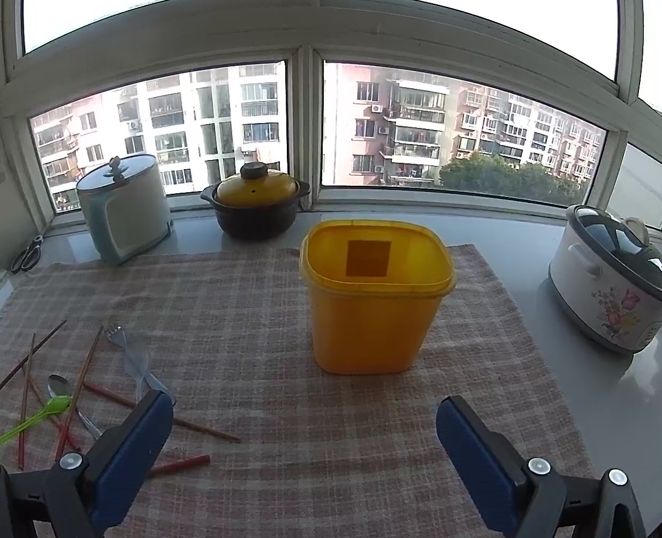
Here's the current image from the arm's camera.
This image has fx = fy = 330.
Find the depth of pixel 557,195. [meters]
0.79

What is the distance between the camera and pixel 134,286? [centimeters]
47

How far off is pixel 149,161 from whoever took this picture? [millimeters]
521

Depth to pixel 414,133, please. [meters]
0.67

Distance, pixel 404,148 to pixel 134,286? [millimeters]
611

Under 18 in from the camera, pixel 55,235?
Nope

